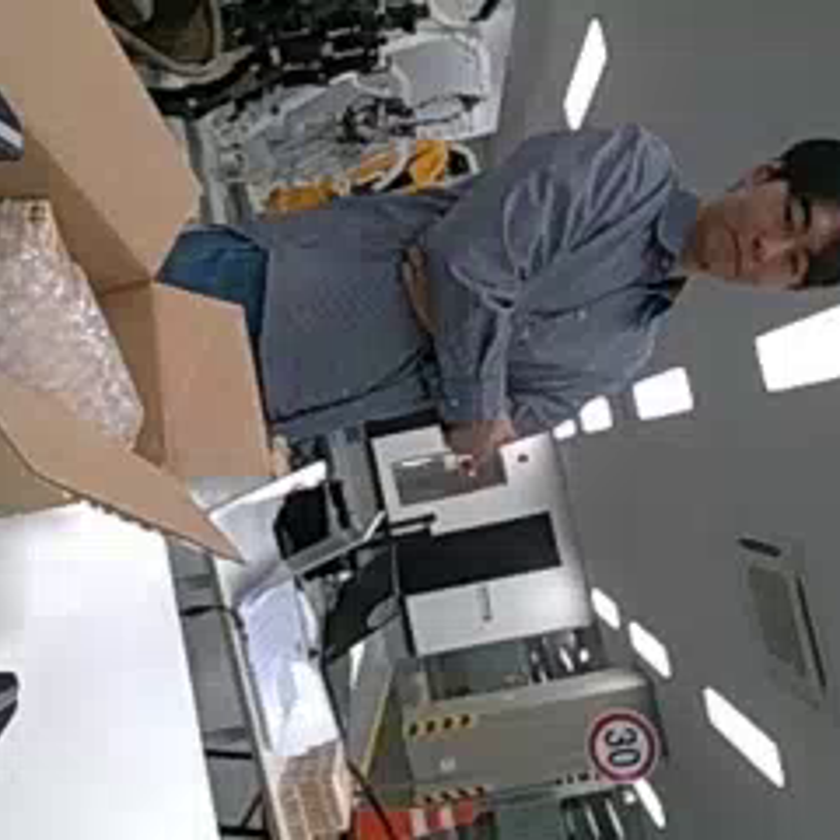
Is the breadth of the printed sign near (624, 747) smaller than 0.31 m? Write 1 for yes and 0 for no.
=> 0
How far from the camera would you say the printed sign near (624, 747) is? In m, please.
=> I'd say 4.623 m.
